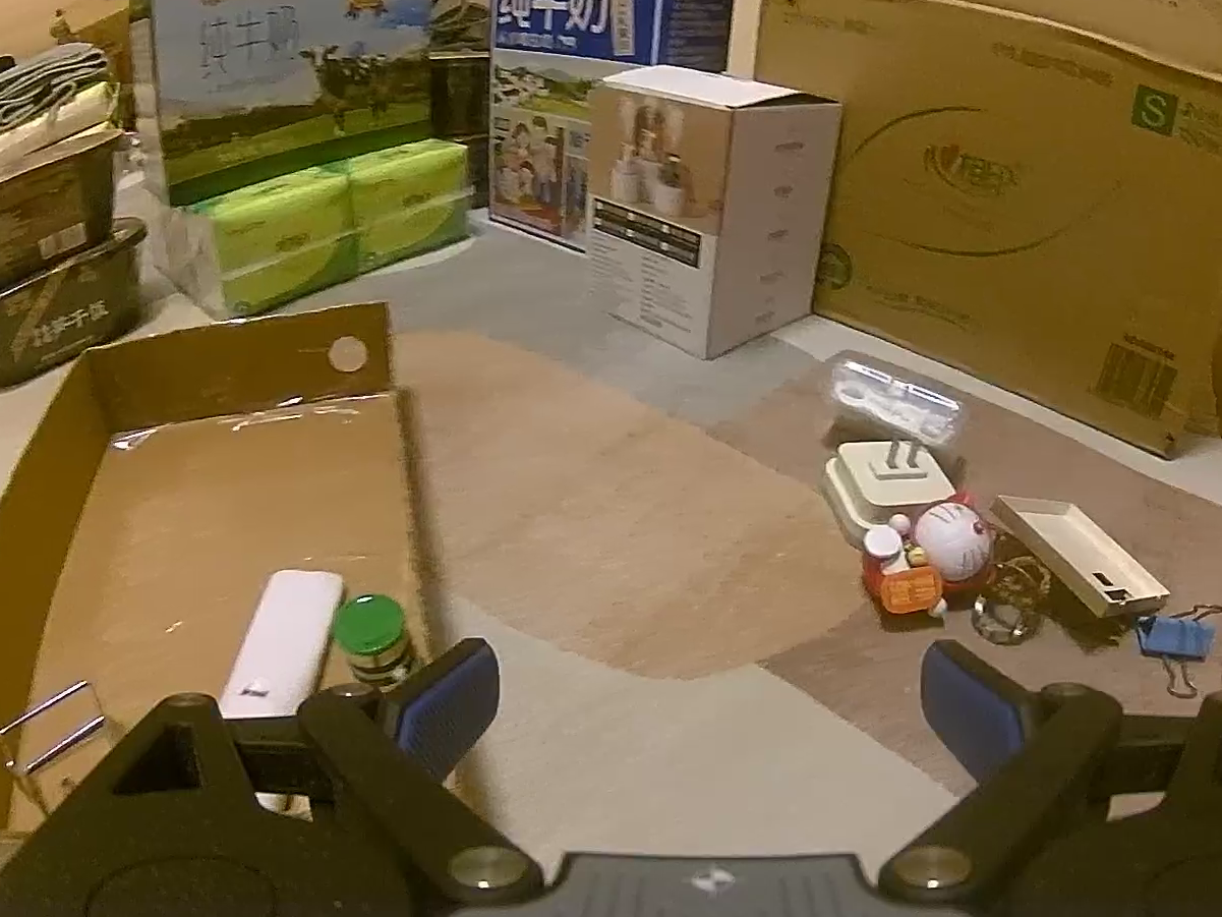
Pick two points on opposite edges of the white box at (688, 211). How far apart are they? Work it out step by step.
Real size: about 17.5 cm
Edge pixels: (590, 196), (820, 233)
Apparent size = sqrt((820 - 590)^2 + (233 - 196)^2) = 233 px
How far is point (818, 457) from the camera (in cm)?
44.6
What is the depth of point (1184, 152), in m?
0.386
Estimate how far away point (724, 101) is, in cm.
43.6
